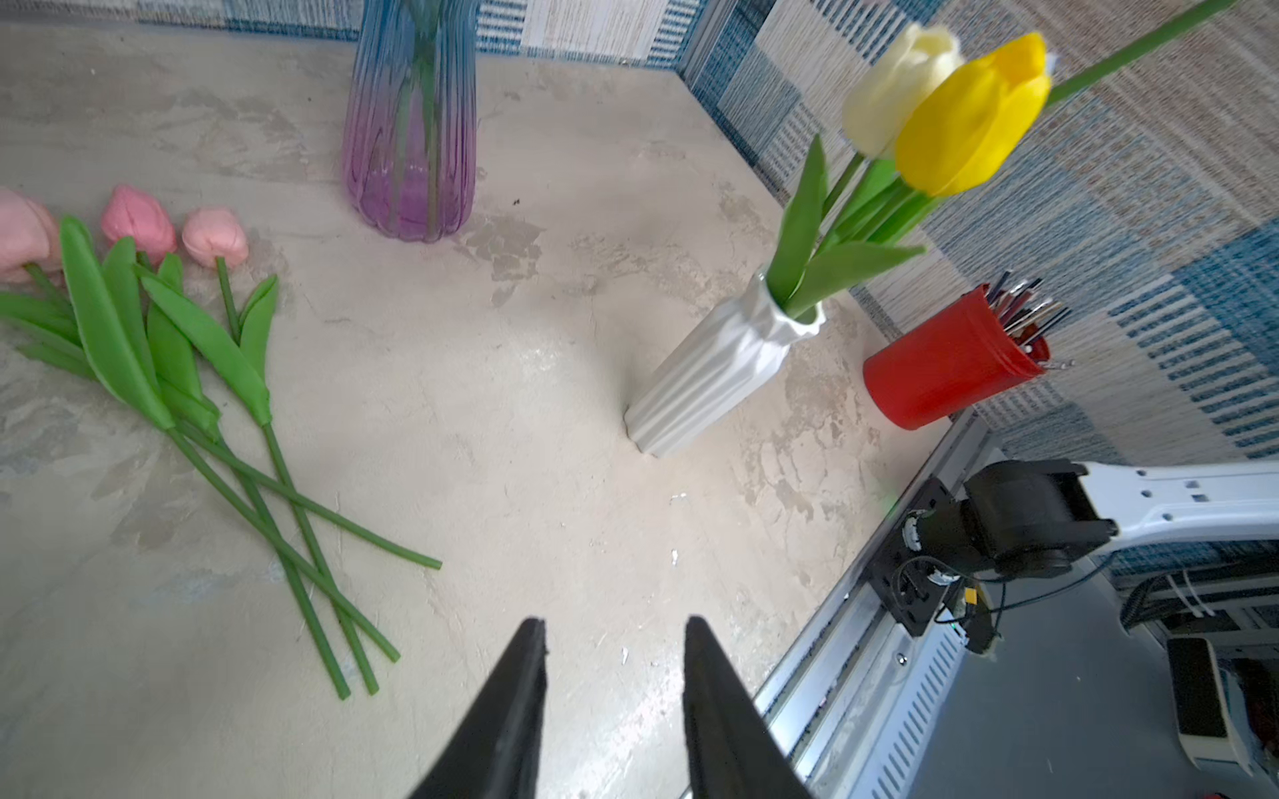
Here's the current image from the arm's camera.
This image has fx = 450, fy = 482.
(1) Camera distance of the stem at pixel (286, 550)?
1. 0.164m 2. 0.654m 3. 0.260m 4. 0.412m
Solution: 3
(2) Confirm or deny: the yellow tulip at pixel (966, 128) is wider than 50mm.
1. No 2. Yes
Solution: 1
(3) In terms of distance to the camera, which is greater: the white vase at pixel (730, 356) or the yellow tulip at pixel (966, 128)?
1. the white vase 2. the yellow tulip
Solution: 1
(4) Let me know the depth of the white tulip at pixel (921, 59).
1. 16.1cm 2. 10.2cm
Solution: 1
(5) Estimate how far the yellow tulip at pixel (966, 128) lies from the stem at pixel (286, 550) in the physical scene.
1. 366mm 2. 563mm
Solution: 1
